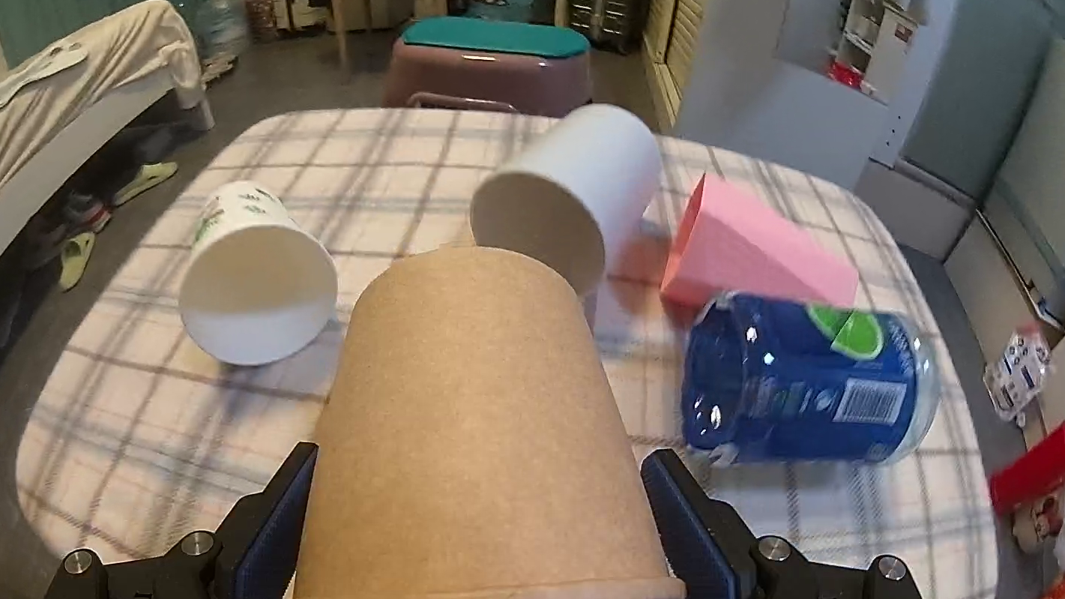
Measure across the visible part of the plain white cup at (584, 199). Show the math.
Actual size ~ 6.1 cm
Edges: (519, 154), (632, 232)
Apparent size = sqrt((632 - 519)**2 + (232 - 154)**2) = 137 px
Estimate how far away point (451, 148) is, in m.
0.319
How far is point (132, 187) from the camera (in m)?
1.171
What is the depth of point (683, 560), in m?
0.079
